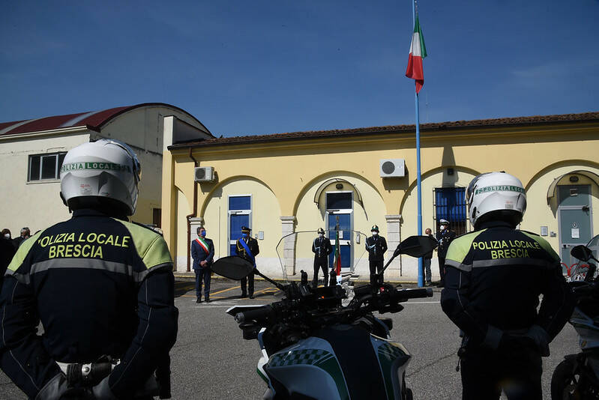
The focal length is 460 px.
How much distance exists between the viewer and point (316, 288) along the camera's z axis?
2.46 meters

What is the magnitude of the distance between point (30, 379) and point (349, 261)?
1.84m

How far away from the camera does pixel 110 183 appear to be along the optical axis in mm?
2170

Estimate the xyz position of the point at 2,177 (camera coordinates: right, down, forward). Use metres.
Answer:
(-13.44, -1.04, 20.86)

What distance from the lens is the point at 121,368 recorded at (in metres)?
1.81

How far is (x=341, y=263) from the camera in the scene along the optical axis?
3.09 m

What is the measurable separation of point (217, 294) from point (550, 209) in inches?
429

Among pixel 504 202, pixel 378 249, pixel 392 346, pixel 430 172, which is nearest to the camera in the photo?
pixel 392 346

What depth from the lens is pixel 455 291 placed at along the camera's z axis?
2.69 meters

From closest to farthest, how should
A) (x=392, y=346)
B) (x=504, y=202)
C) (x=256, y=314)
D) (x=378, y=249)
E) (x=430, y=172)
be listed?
1. (x=392, y=346)
2. (x=256, y=314)
3. (x=504, y=202)
4. (x=378, y=249)
5. (x=430, y=172)

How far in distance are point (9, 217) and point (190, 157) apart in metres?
9.00

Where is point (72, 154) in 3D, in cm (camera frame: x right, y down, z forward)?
(-109, -22, 222)

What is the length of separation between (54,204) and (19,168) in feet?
8.35

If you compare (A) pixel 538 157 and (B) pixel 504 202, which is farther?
(A) pixel 538 157

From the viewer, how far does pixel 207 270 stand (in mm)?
11406

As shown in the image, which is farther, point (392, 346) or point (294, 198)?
point (294, 198)

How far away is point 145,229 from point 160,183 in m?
22.9

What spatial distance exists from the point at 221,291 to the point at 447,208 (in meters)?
8.06

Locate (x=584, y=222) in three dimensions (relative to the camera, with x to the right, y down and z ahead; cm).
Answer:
(910, 71, 1472)

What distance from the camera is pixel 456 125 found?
15.8m

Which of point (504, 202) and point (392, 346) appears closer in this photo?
point (392, 346)

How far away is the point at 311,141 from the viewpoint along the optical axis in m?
17.3

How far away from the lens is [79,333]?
1882mm
